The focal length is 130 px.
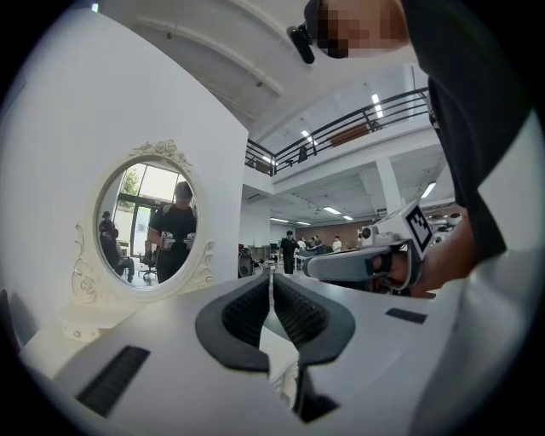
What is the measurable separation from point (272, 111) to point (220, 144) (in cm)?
429.5

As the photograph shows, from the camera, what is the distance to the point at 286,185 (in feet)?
9.919

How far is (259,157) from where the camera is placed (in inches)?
127.13

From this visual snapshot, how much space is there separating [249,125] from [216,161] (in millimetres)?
5079

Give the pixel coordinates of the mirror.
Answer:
(146, 220)

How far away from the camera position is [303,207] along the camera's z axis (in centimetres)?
429.9

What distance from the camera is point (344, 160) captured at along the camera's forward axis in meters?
2.010

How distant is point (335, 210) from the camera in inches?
159.76

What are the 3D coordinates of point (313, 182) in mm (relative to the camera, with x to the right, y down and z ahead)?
(869, -680, 2568)

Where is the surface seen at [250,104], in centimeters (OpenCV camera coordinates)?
(-74.2, -383.8, 358.3)

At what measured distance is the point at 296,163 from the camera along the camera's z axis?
3162 millimetres

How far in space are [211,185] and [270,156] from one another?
10.802ft

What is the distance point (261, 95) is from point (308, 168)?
3.216 meters

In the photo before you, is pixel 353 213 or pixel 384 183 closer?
pixel 384 183

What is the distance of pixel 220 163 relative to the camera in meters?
0.706

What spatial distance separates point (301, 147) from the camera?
9.888ft

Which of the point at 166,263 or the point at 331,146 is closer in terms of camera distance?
the point at 166,263
